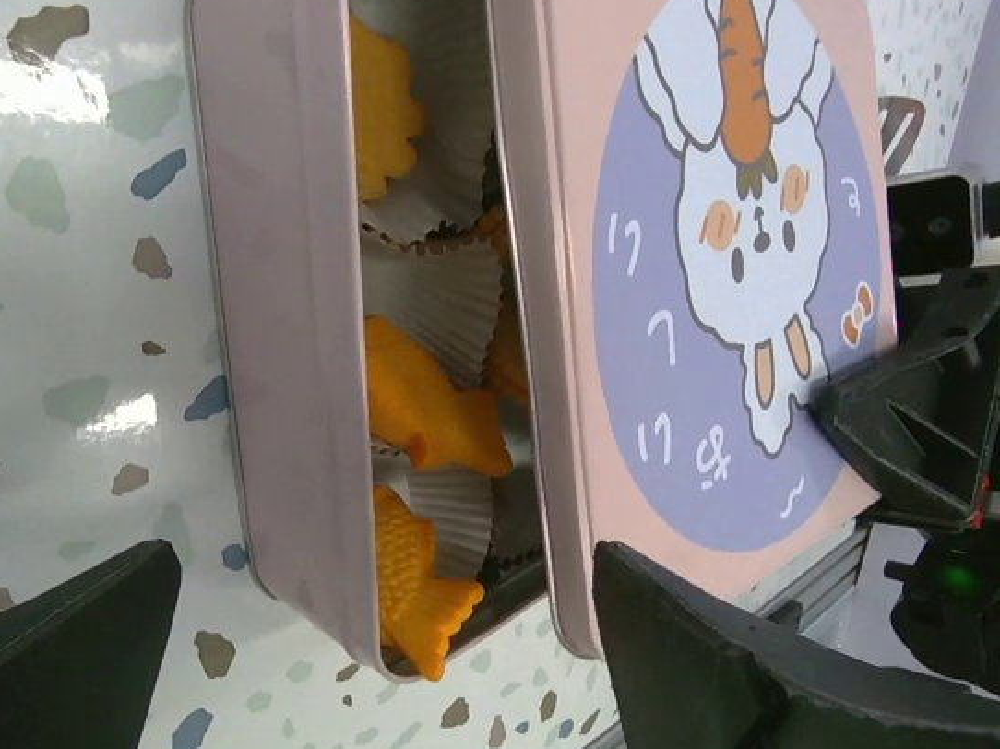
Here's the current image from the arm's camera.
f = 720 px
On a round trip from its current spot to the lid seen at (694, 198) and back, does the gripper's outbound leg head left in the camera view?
no
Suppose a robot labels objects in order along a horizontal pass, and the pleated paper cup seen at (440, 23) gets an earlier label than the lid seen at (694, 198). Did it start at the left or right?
left
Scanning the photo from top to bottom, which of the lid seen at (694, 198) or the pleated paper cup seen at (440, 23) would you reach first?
the pleated paper cup
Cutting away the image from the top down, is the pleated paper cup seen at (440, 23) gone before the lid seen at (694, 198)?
yes
